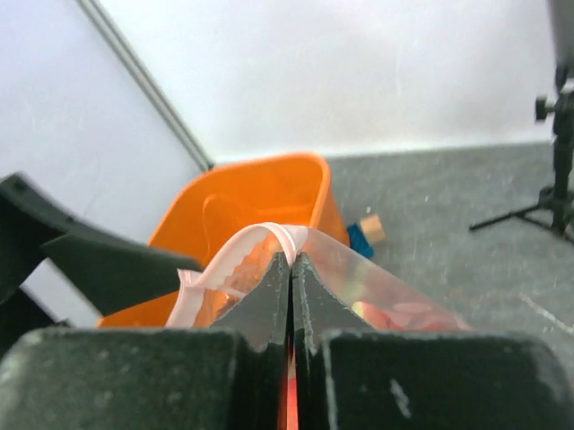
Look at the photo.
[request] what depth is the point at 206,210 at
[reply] About 694 millimeters.
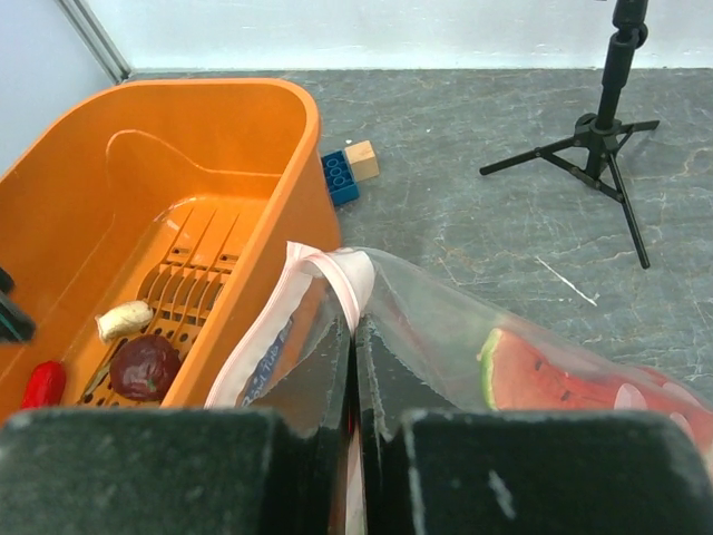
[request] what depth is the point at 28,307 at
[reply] About 437 millimeters.
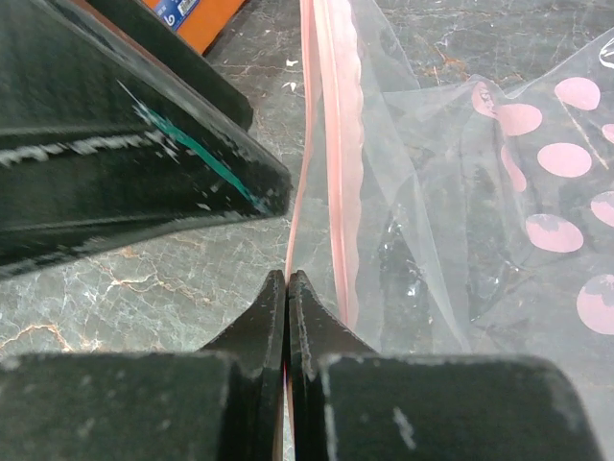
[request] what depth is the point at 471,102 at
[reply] About 317 millimeters.
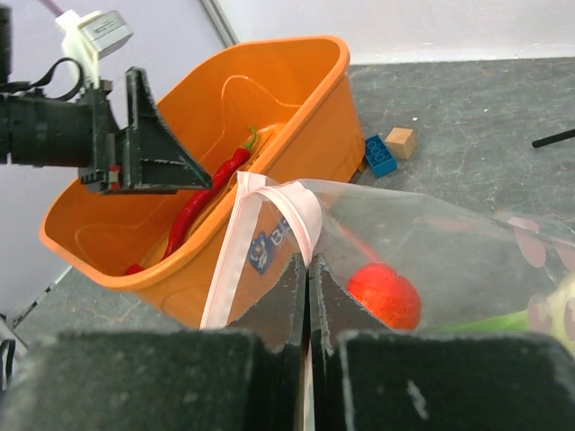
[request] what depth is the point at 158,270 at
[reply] About 319 millimeters.
